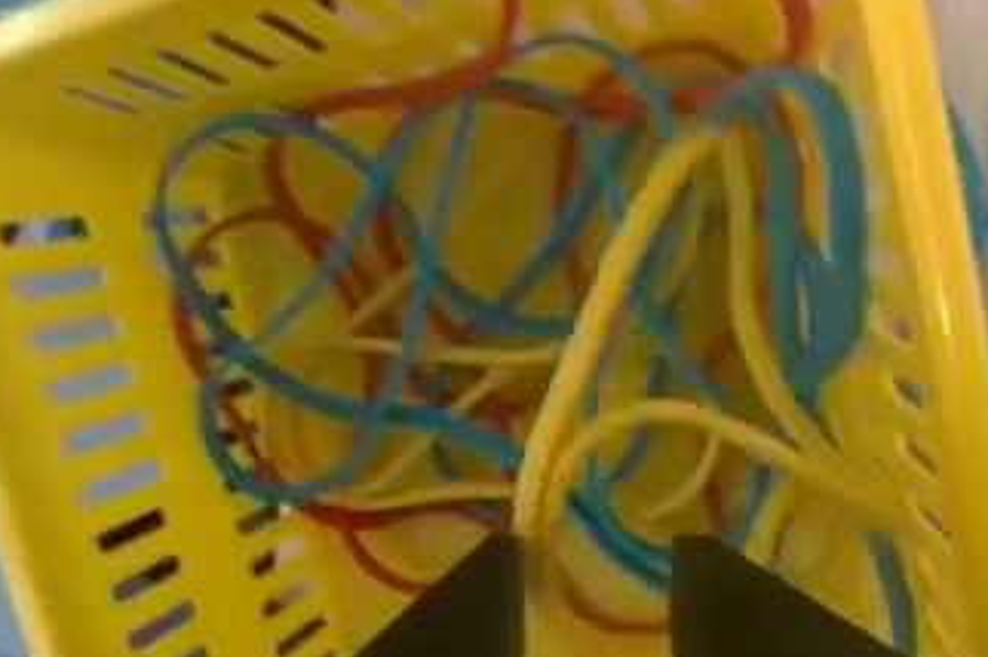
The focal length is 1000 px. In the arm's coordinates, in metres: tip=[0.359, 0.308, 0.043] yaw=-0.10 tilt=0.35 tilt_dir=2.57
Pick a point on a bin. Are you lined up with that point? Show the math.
Bin: pixel (75, 397)
Going straight down, the gripper lands at: (664, 473)
Error right in the image ≈ -0.072 m
Error up in the image ≈ 0.015 m
Image right, in the arm's axes = (cos(yaw), sin(yaw)) = (cos(-0.10), sin(-0.10)) = (0.995, -0.100)
Image up, in the arm's axes = (-sin(yaw), cos(yaw)) = (0.100, 0.995)
Move = error right · image right + error up · image up = -0.072 · (0.995, -0.100) + 0.015 · (0.100, 0.995) = (-0.070, 0.022) m
Goal = tip + move = (0.359, 0.308) + (-0.070, 0.022) = (0.289, 0.330) m
Length of the move = √((-0.070)² + 0.022²) = 0.073 m
Lined up (within 0.02 m)? 0.073 ≥ 0.02, so no
